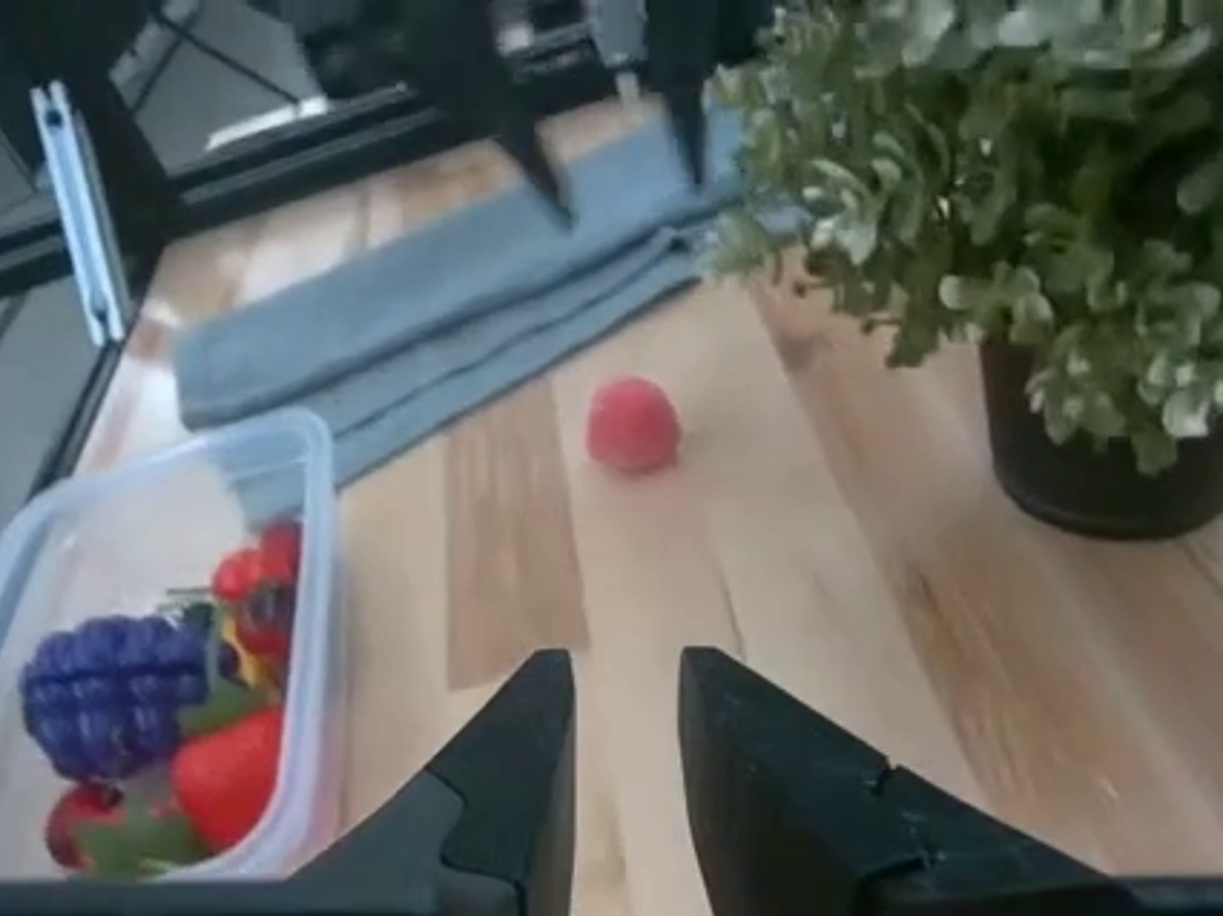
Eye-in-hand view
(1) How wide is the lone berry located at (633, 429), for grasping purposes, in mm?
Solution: 31 millimetres
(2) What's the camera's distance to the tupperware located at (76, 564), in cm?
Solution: 32.8 centimetres
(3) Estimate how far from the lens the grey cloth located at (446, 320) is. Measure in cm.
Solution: 42.5 centimetres
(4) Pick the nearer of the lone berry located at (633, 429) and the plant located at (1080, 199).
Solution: the plant
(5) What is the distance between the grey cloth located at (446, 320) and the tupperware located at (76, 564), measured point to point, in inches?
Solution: 7.4 inches
